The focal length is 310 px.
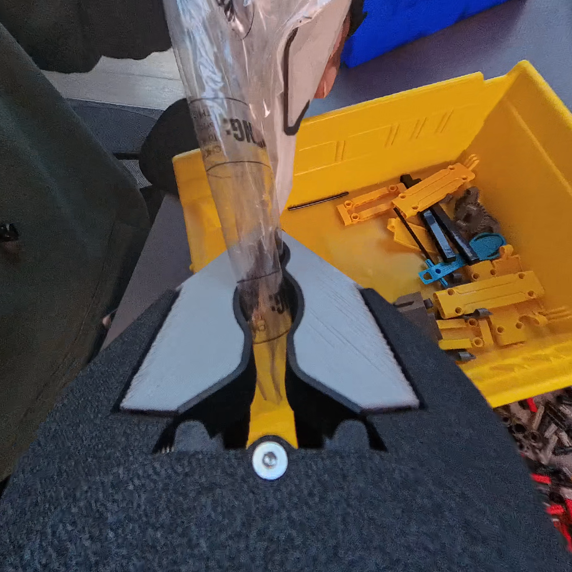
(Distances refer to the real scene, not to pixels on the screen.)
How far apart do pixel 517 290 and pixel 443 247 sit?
67mm

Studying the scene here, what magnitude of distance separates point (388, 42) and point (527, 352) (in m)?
0.360

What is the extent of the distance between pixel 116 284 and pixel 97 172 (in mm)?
113

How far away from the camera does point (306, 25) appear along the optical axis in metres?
0.108

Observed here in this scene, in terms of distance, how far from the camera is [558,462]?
25.4cm

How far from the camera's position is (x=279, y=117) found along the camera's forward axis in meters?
0.118

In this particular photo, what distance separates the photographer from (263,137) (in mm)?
108

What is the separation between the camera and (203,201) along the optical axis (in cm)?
26.7

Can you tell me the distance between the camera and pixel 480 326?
0.266 meters

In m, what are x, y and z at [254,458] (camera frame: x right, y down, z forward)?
(-0.005, 0.029, 0.054)

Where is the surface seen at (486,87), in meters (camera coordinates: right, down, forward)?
(0.157, -0.157, 0.237)

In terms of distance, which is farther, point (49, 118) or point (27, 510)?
point (49, 118)

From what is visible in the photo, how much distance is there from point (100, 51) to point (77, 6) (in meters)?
0.043

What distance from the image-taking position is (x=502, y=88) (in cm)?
24.2

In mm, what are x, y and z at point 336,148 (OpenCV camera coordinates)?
(42, -118, 254)

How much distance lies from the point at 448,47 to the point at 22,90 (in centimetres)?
45.3

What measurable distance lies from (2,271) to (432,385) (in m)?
0.273

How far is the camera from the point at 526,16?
0.369 metres

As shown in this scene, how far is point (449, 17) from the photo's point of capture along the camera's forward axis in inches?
13.96
